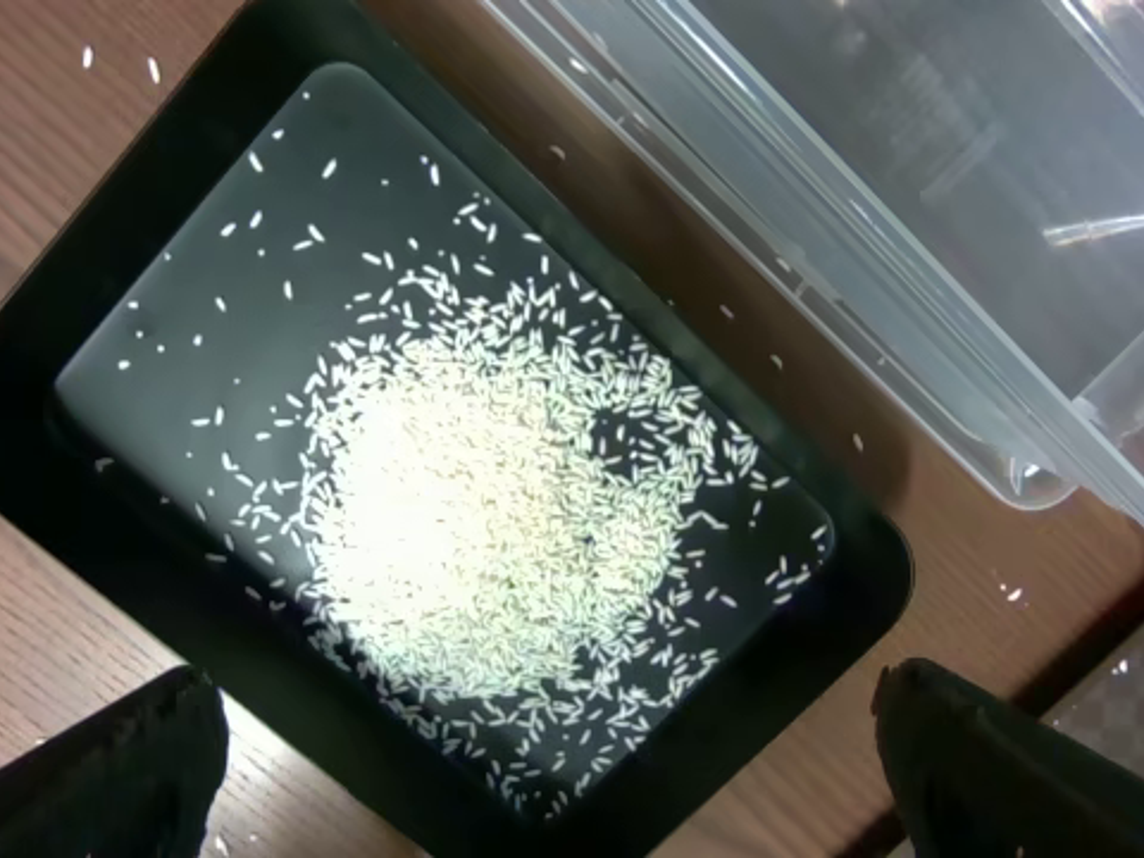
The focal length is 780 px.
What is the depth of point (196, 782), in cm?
9.0
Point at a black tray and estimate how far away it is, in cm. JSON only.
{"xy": [17, 451], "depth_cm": 25.9}
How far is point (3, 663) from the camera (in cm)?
29.2
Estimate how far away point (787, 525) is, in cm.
28.3
